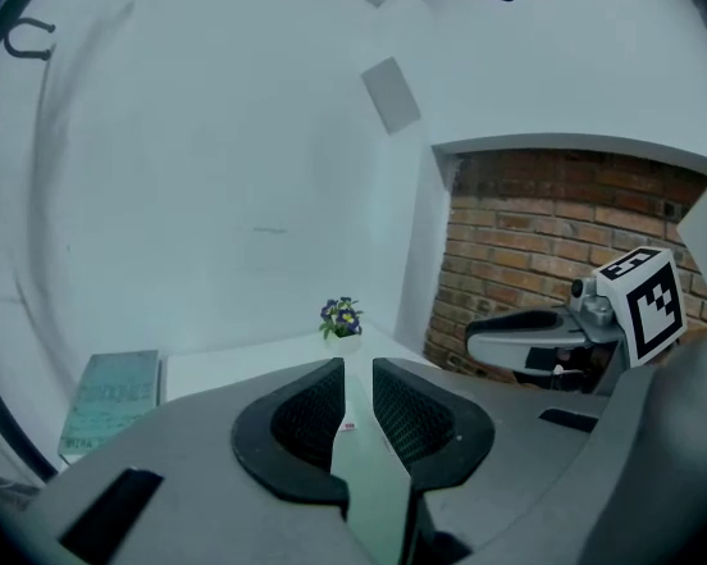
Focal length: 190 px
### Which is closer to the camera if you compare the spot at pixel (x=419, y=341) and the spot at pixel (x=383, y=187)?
the spot at pixel (x=383, y=187)

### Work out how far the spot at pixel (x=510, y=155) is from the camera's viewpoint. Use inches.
roughly 17.7 inches

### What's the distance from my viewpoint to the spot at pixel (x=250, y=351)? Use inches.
roughly 17.7 inches

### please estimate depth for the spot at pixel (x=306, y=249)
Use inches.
roughly 20.5 inches

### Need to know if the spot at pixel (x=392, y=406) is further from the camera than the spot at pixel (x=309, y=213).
no

